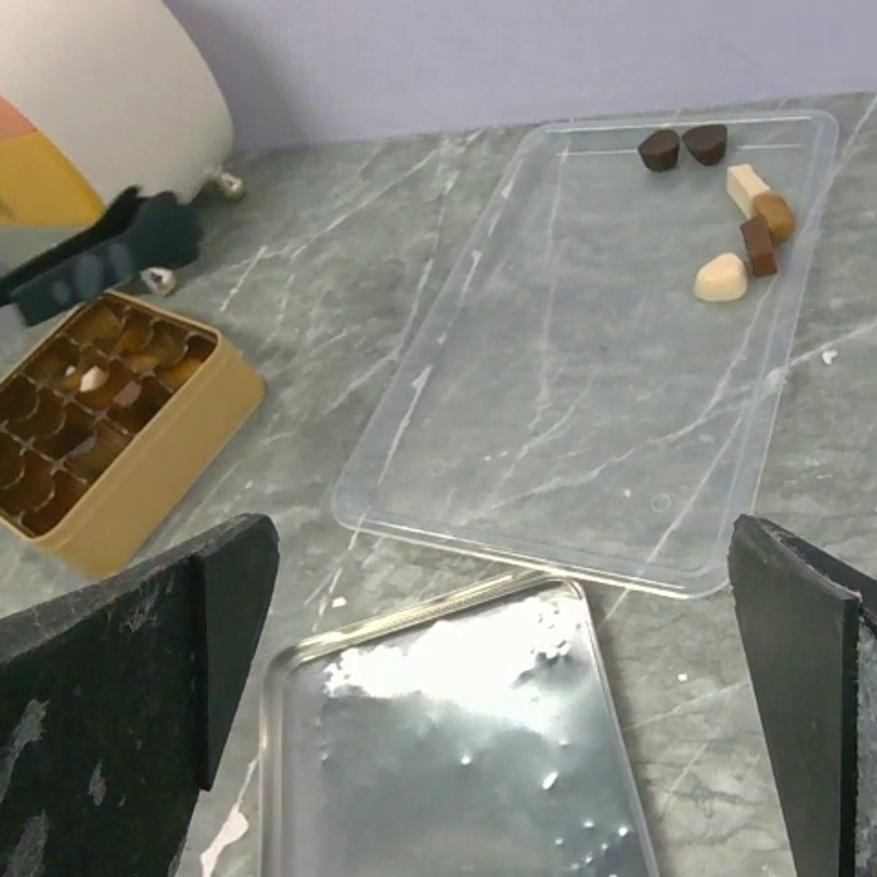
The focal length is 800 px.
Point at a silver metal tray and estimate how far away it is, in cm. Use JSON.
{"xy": [444, 744], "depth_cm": 39.1}
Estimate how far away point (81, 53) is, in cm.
58.4
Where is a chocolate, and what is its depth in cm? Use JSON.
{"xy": [660, 147], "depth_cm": 58.6}
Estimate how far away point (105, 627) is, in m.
0.09
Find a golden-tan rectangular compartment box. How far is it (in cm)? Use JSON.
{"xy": [99, 428], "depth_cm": 54.2}
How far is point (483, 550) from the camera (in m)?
0.45
